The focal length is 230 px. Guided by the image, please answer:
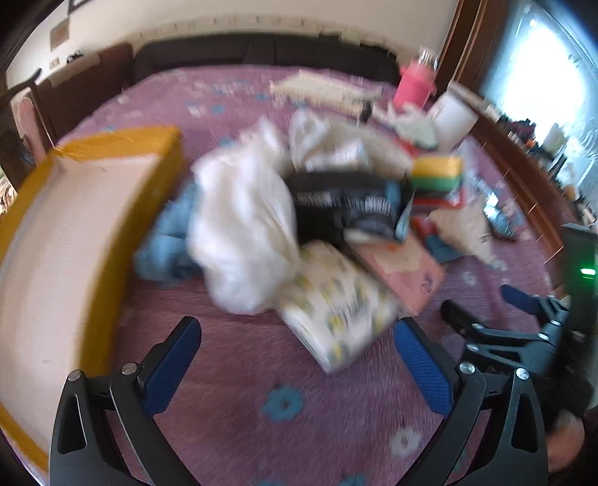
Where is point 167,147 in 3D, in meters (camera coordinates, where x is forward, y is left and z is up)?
(0.160, 0.112, 0.089)

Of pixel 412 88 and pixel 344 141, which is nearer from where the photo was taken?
pixel 344 141

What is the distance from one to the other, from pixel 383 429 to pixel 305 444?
0.170 ft

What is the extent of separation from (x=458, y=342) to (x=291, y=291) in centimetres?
15.4

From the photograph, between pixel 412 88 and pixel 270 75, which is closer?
pixel 412 88

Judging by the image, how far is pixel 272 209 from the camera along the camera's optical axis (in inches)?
4.70

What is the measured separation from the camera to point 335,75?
501 mm

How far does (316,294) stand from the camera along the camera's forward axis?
12.3cm

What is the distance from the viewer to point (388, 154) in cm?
14.9

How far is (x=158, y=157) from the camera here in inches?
5.91

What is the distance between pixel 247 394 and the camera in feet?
0.37

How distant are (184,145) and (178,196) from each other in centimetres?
9.1

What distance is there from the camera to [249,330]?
0.445ft

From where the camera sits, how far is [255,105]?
318 mm

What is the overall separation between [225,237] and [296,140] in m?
0.08

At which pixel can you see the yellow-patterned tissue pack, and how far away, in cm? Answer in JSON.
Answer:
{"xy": [338, 318], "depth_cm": 11.7}

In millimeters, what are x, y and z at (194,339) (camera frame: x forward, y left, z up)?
(96, 50, -42)

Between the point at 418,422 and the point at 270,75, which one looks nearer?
the point at 418,422
